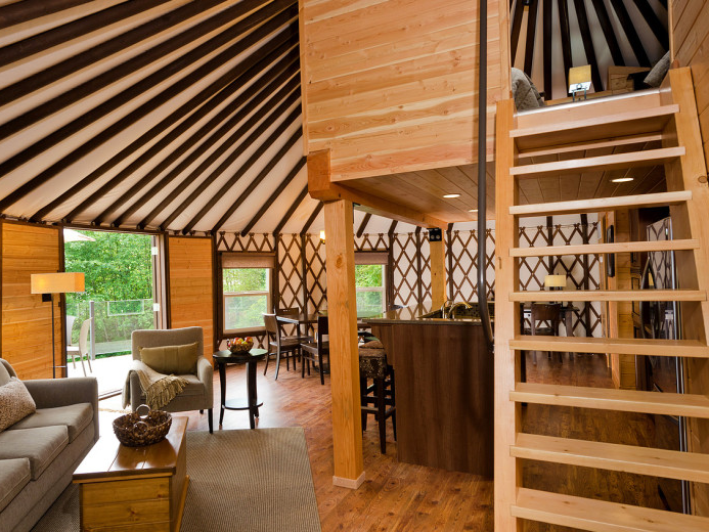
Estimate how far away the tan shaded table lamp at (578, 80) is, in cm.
230.1
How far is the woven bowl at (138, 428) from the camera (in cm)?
259.2
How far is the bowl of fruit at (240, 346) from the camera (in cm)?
414.1
